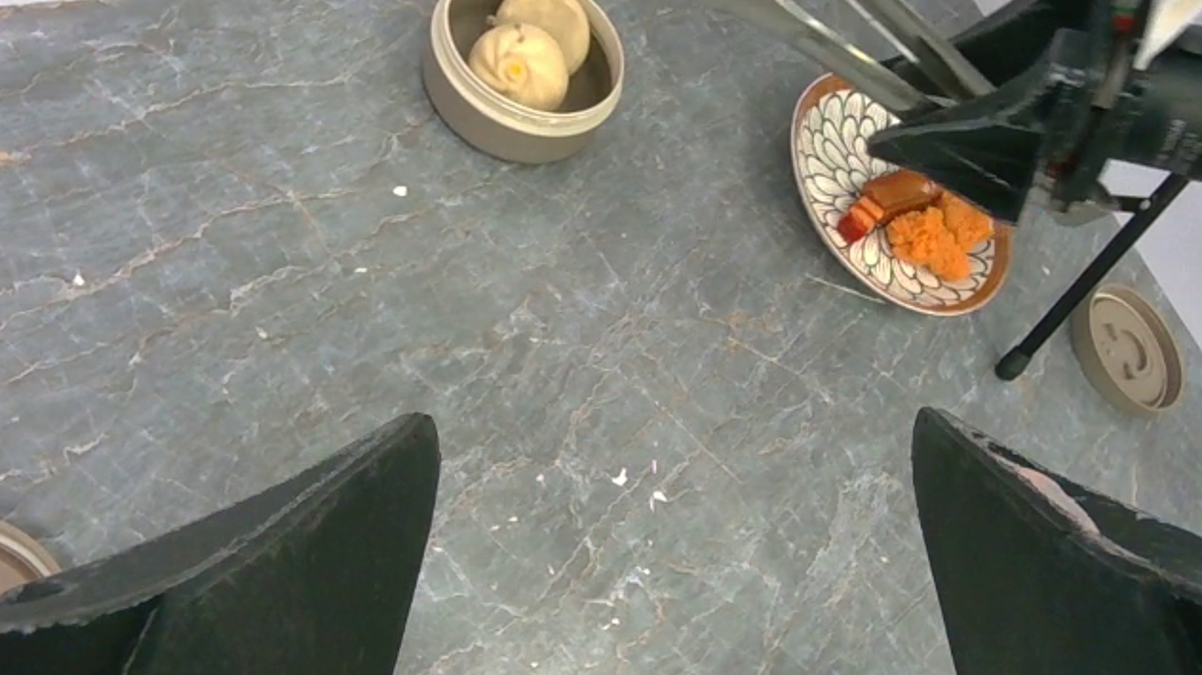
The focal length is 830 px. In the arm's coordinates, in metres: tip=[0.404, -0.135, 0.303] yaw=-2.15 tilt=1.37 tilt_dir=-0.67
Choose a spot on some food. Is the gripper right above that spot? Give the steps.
Food: pixel (516, 57)
Spot straight below the gripper: (424, 621)
Error right in the image ≈ 0.003 m
Error up in the image ≈ 0.299 m
Image right, in the arm's axes = (cos(yaw), sin(yaw)) = (cos(-2.15), sin(-2.15)) = (-0.547, -0.837)
Image up, in the arm's axes = (-sin(yaw), cos(yaw)) = (0.837, -0.547)
Move = error right × image right + error up × image up = 0.003 × (-0.547, -0.837) + 0.299 × (0.837, -0.547) = (0.249, -0.166) m
Goal = tip + move = (0.404, -0.135) + (0.249, -0.166) = (0.653, -0.301) m
Length of the move = √(0.249² + (-0.166)²) = 0.299 m
Lined up (within 0.02 m)? 0.299 ≥ 0.02, so no
